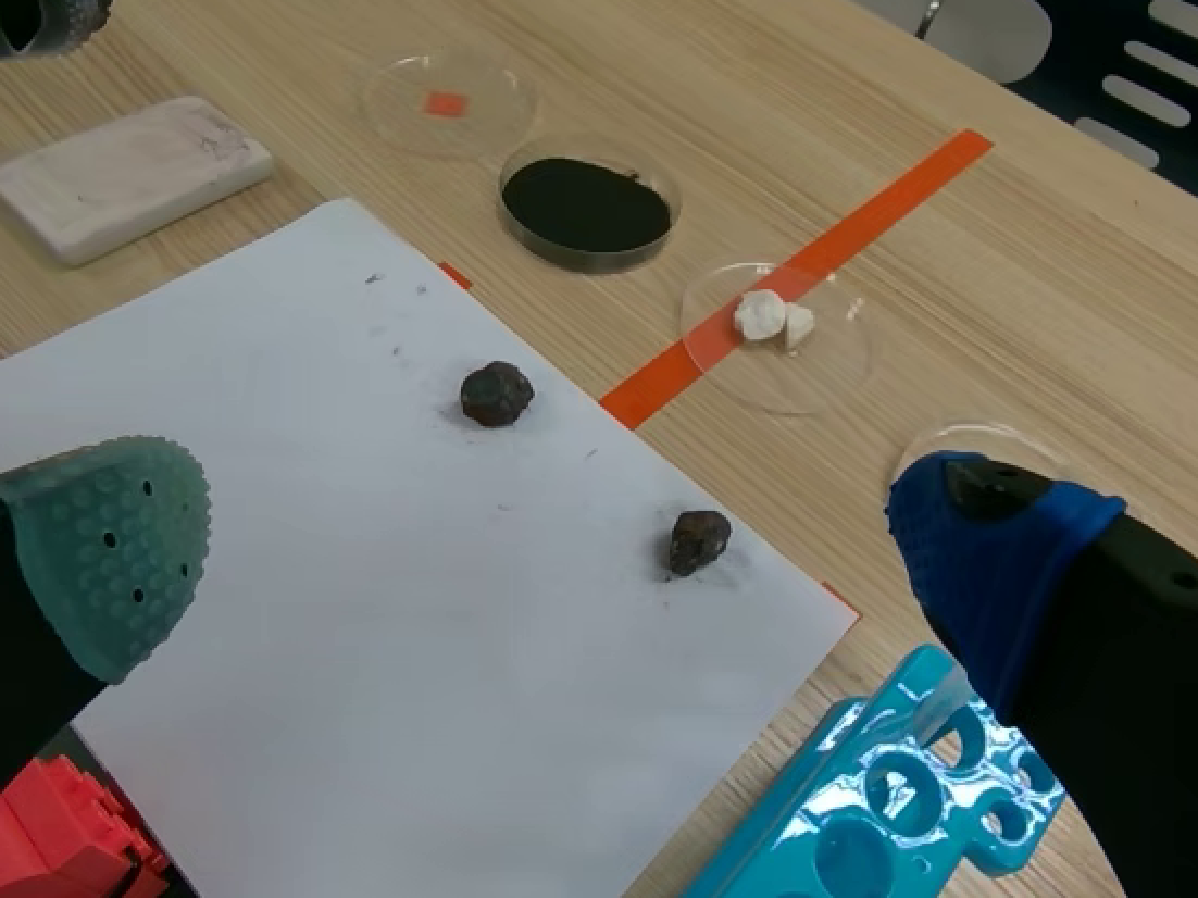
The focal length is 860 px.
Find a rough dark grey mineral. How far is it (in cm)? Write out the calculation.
Pixel: (498, 392)
Opposite edges: (471, 419), (519, 371)
Apparent size = sqrt((519 - 471)**2 + (419 - 371)**2) = 68 px
True size ~ 2.6 cm
Depth = focal length * true size / apparent size = 860 * 2.6 / 68 = 32.9 cm
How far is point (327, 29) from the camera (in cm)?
47.0
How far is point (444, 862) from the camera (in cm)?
24.7
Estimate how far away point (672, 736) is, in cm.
27.6
